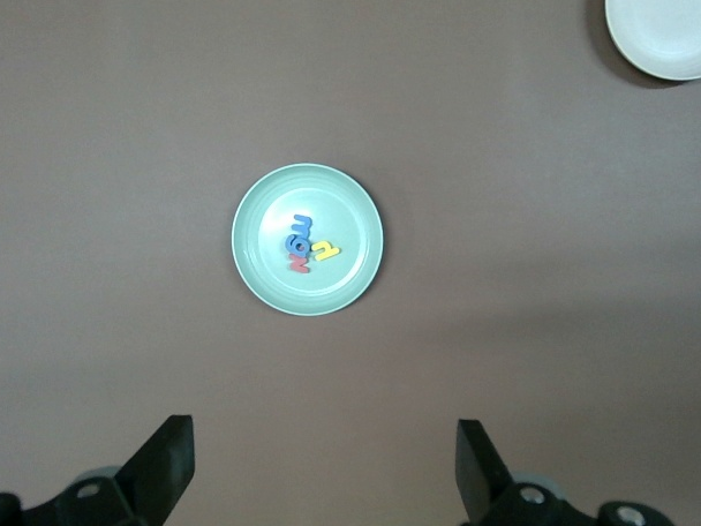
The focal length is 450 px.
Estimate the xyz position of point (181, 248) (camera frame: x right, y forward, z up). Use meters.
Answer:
(-0.233, 0.618, 0.020)

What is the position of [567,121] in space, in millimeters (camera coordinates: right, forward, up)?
(286, 585, 186)

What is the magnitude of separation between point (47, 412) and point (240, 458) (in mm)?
290

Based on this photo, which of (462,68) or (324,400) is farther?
(324,400)

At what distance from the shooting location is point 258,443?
0.639 m

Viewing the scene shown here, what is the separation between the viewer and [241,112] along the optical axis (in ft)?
1.967

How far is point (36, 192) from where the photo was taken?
0.619 metres

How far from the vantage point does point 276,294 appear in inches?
23.79

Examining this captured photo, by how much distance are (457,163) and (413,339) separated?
9.68 inches

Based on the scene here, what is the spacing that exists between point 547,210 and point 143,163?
549mm

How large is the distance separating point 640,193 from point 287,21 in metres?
0.519

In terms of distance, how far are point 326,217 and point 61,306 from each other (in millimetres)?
399

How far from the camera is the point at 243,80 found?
596 mm

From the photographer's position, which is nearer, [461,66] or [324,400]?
[461,66]

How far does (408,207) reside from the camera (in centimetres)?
60.2

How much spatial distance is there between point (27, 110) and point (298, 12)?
1.281ft

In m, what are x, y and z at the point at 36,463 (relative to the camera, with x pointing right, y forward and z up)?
(-0.466, 0.654, -0.296)

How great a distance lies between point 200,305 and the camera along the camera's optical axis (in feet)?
2.047

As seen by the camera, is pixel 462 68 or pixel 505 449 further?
pixel 505 449

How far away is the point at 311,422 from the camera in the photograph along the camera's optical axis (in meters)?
0.633

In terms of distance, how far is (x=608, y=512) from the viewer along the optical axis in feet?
0.316
